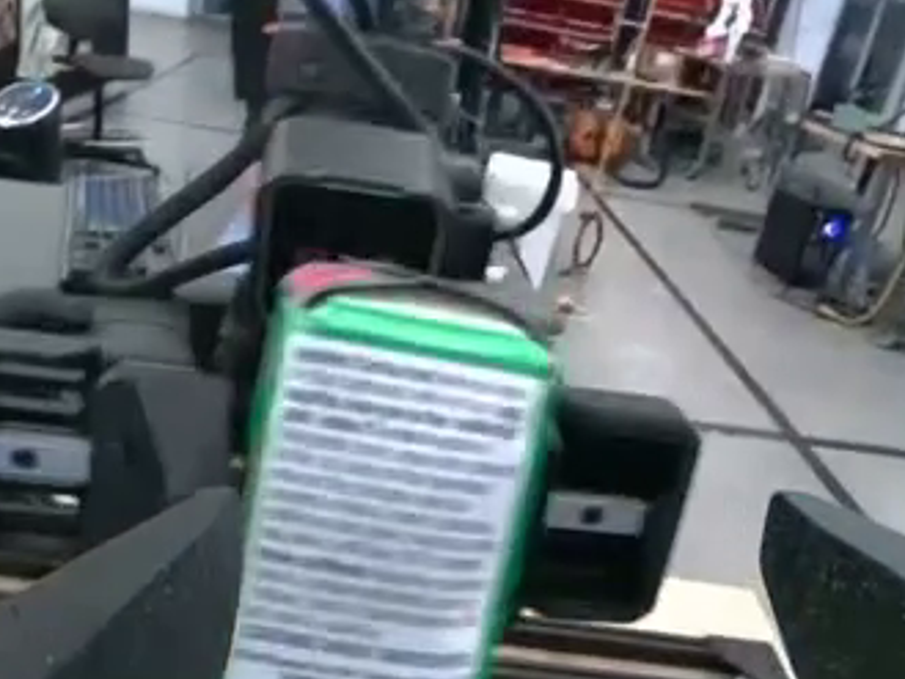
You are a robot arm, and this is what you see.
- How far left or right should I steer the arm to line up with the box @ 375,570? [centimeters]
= 1.7 to the left
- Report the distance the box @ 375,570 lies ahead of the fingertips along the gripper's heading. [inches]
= 0.6
